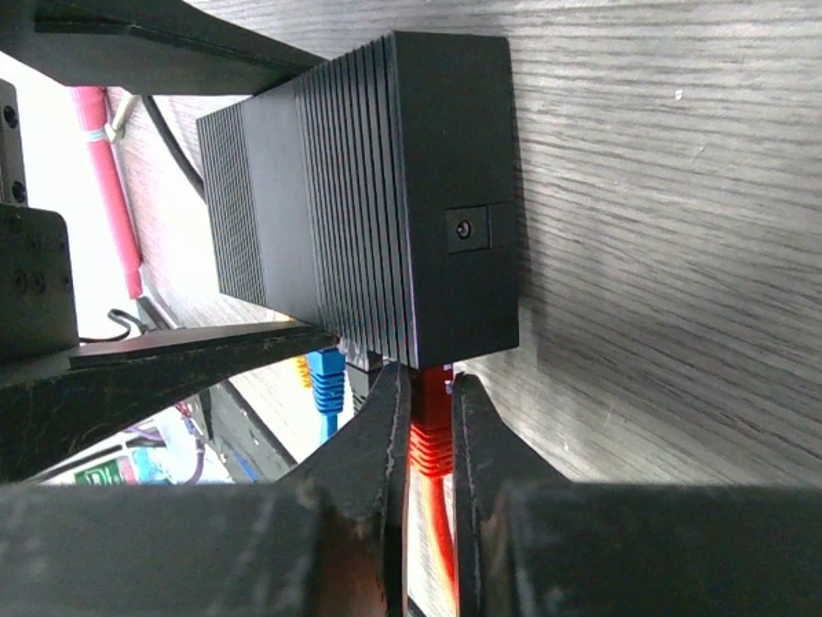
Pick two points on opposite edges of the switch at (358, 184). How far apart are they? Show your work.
Actual size: about 6.7 cm
Edge pixels: (353, 50), (366, 351)
Size in the image = sqrt((366 - 353)^2 + (351 - 50)^2) = 301 px
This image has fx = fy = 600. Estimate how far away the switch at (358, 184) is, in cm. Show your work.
Distance from the camera = focal length * actual size / size in the image = 600 * 6.7 / 301 = 13.4 cm
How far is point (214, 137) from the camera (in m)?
0.20
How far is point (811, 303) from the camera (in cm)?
9.0
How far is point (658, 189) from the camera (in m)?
0.11
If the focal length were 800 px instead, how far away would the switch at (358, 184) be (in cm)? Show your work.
Distance from the camera = focal length * actual size / size in the image = 800 * 6.7 / 301 = 17.8 cm
